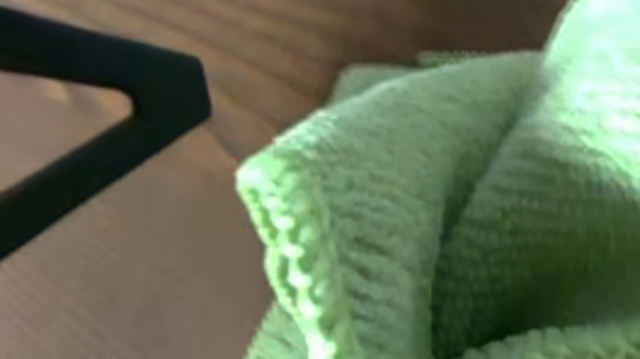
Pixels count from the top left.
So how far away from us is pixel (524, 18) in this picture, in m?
0.225 m.

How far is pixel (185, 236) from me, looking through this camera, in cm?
28.9 cm.

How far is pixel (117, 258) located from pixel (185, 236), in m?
0.036 m.

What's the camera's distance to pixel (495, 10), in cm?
23.2 cm.

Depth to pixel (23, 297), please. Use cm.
34.1 cm.

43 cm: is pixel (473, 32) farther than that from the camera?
Nope.

